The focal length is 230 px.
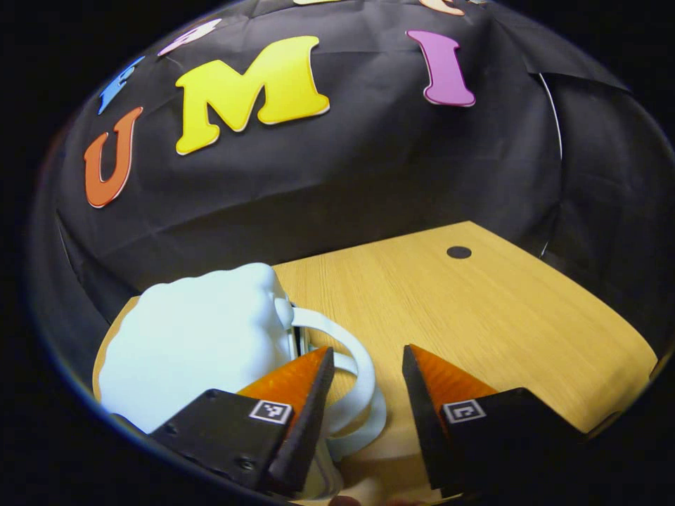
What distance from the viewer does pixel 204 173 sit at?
0.393 m

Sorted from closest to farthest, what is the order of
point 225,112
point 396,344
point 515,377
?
point 515,377
point 396,344
point 225,112

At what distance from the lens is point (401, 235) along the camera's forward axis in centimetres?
53.3

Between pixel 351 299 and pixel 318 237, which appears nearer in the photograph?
pixel 351 299

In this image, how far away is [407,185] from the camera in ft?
1.525

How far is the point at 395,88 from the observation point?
1.125ft

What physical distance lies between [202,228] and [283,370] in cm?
46.6

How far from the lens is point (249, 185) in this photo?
0.423 metres

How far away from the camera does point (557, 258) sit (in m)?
0.443

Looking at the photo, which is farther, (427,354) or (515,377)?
(515,377)

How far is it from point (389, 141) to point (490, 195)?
0.319m

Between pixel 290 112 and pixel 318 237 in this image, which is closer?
pixel 290 112

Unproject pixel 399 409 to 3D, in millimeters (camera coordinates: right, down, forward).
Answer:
(57, 192, 177)

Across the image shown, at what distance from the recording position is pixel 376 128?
1.288 ft

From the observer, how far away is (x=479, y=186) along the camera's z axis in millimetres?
472

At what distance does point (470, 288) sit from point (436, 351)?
147mm

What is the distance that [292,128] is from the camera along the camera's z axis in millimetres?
377

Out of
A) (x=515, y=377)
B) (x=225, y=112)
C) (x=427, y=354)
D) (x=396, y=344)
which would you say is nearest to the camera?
(x=427, y=354)

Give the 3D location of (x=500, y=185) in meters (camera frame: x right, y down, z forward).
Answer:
(0.425, -0.210, 0.451)

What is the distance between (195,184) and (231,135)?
0.143 metres

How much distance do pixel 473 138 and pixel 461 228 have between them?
27.5cm

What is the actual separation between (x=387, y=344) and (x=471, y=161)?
0.511 metres

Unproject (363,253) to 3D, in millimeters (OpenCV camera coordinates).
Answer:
(59, 1, 498)
